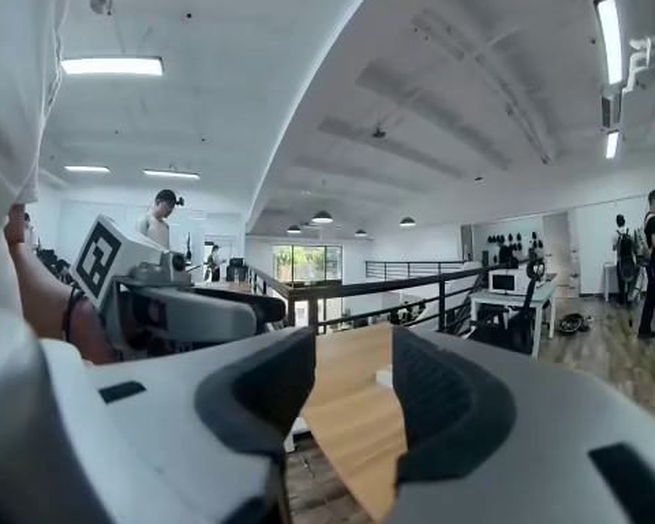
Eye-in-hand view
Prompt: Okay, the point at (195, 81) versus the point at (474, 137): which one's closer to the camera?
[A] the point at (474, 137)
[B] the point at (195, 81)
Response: [B] the point at (195, 81)

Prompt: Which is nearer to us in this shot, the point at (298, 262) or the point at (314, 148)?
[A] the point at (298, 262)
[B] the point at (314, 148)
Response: [B] the point at (314, 148)

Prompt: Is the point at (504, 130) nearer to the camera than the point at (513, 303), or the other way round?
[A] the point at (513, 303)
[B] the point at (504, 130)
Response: [A] the point at (513, 303)

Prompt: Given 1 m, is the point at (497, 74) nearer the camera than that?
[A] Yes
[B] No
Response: [B] No

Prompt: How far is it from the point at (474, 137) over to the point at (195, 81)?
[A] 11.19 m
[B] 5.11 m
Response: [B] 5.11 m

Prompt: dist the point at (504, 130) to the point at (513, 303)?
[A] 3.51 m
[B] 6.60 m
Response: [A] 3.51 m

